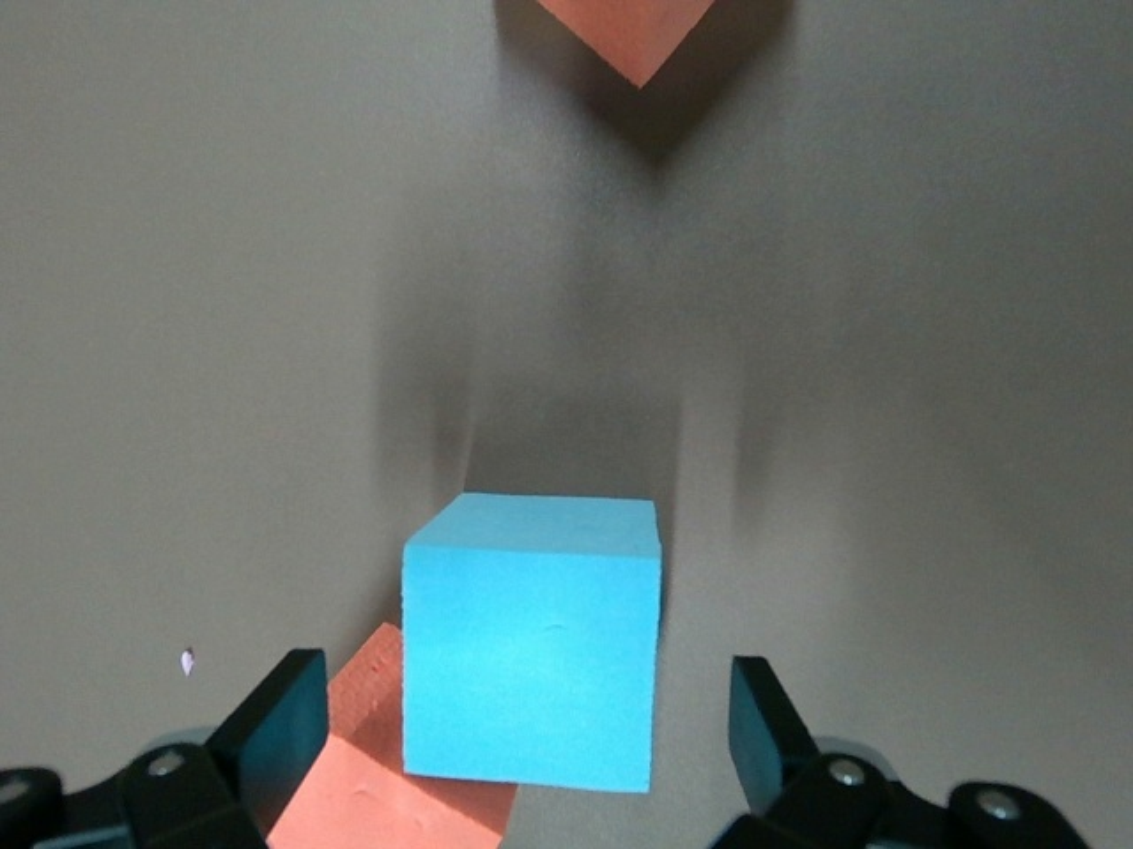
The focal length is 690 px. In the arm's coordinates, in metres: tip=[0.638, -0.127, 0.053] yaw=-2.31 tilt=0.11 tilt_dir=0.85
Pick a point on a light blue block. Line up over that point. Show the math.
Light blue block: at (531, 664)
Where the gripper would land: (529, 691)
Error right in the image ~ 0.000 m
Error up in the image ~ 0.007 m
Image right, in the arm's axes = (cos(yaw), sin(yaw)) = (cos(-2.31), sin(-2.31)) = (-0.674, -0.739)
Image up, in the arm's axes = (-sin(yaw), cos(yaw)) = (0.739, -0.674)
Move = error right * image right + error up * image up = 0.000 * (-0.674, -0.739) + 0.007 * (0.739, -0.674) = (0.005, -0.005) m
Target = tip + move = (0.638, -0.127) + (0.005, -0.005) = (0.643, -0.132) m
Length of the move = sqrt(0.005**2 + (-0.005)**2) = 0.007 m
Lined up before moving (within 0.02 m)? 0.007 < 0.02, so yes
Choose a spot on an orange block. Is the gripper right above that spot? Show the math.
Orange block: at (381, 780)
Where the gripper would land: (529, 691)
Error right in the image ~ -0.039 m
Error up in the image ~ -0.026 m
Image right, in the arm's axes = (cos(yaw), sin(yaw)) = (cos(-2.31), sin(-2.31)) = (-0.674, -0.739)
Image up, in the arm's axes = (-sin(yaw), cos(yaw)) = (0.739, -0.674)
Move = error right * image right + error up * image up = -0.039 * (-0.674, -0.739) + (-0.026) * (0.739, -0.674) = (0.007, 0.046) m
Target = tip + move = (0.638, -0.127) + (0.007, 0.046) = (0.645, -0.081) m
Length of the move = sqrt(0.007**2 + 0.046**2) = 0.047 m
Lined up (within 0.02 m)? 0.047 >= 0.02, so no
